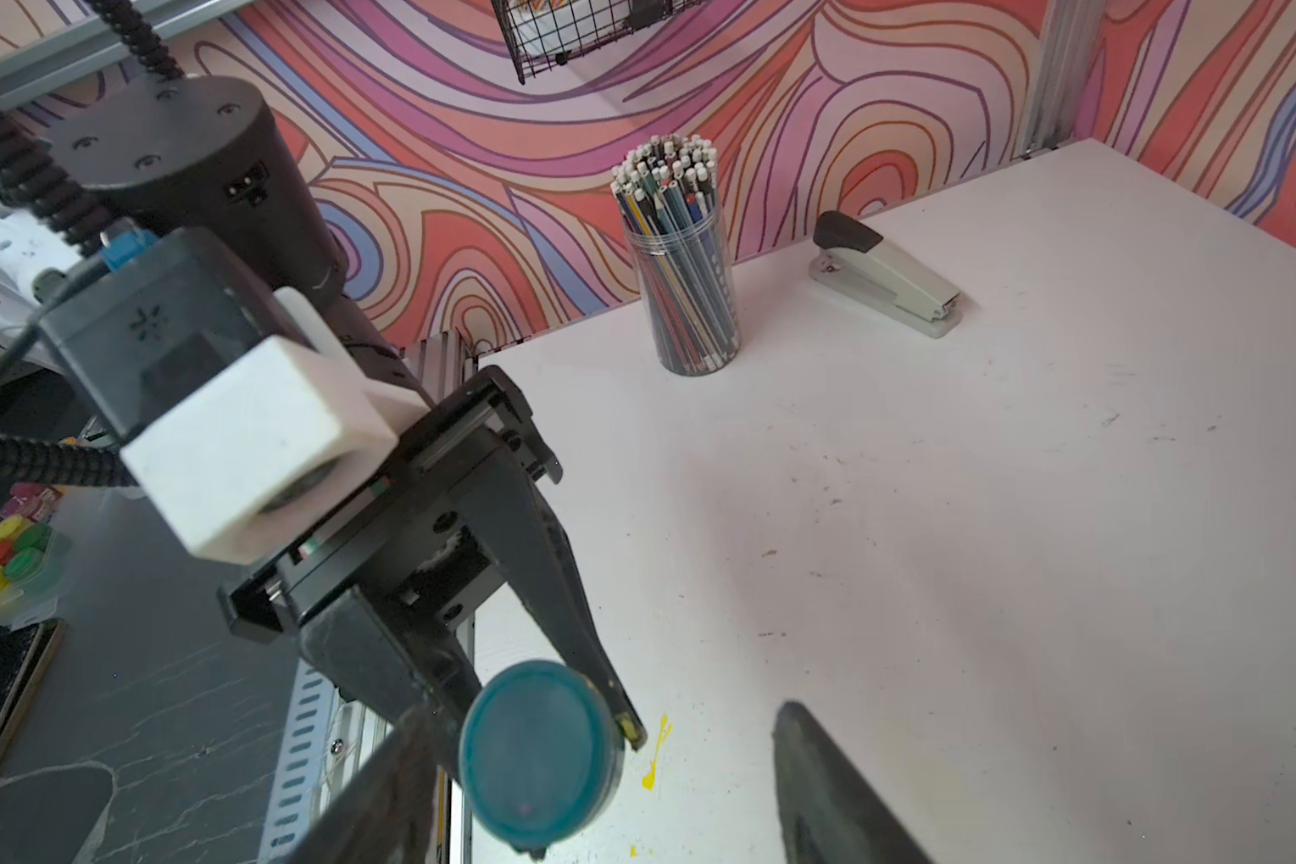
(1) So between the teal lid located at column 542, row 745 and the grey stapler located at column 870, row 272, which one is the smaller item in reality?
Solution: The teal lid
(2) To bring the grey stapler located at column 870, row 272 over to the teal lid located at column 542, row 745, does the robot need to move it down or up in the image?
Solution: Down
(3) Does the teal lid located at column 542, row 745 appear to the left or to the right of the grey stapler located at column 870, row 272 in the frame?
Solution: Left
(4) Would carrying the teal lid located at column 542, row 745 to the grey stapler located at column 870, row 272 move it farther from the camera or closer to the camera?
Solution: Farther
